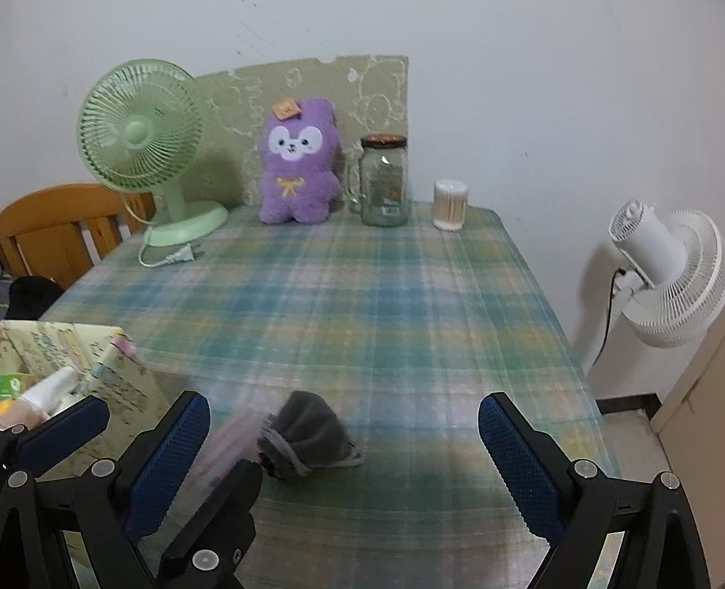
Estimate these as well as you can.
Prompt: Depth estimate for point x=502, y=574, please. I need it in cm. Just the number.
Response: 14.5

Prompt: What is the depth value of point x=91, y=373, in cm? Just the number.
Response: 15.7

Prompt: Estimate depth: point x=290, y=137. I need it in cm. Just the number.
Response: 51.5

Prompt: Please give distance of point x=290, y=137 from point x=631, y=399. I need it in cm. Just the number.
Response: 137.3

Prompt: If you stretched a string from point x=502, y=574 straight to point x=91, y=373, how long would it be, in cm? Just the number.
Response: 28.0

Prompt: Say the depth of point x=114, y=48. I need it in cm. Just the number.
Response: 44.8

